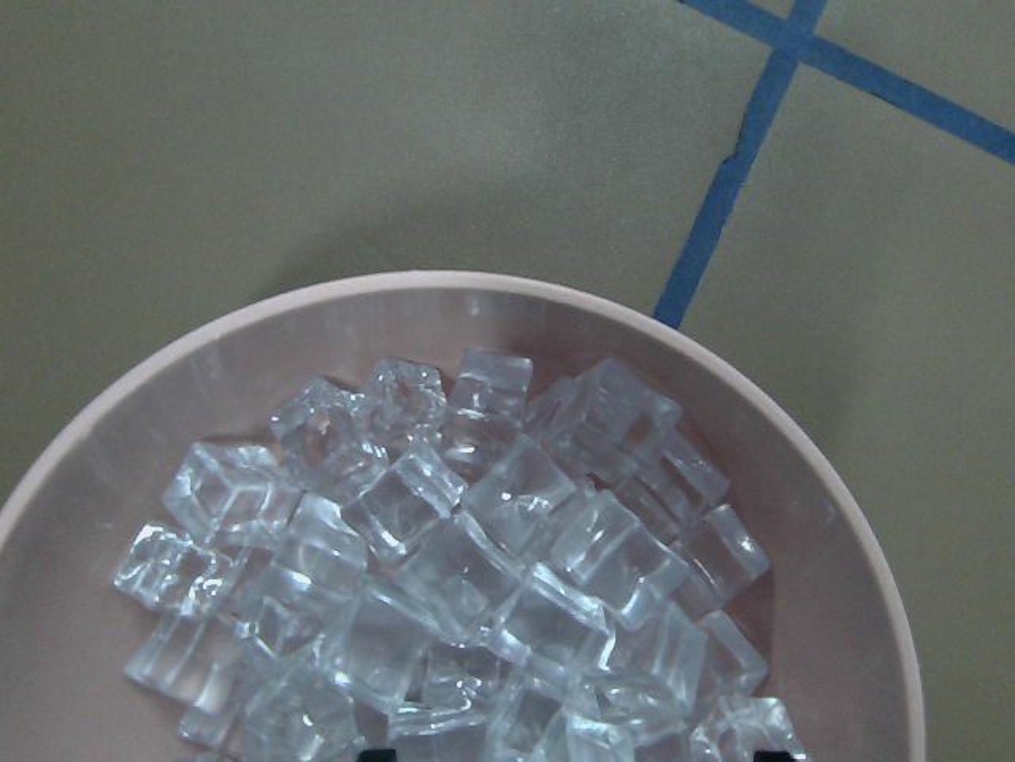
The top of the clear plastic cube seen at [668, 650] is six centimetres above the floor.
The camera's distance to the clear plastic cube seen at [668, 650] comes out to nineteen centimetres.
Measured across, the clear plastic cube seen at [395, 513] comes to two centimetres.
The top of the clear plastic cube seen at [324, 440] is five centimetres above the floor.
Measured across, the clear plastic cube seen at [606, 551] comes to three centimetres.
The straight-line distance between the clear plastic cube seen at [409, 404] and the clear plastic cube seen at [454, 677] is seven centimetres.
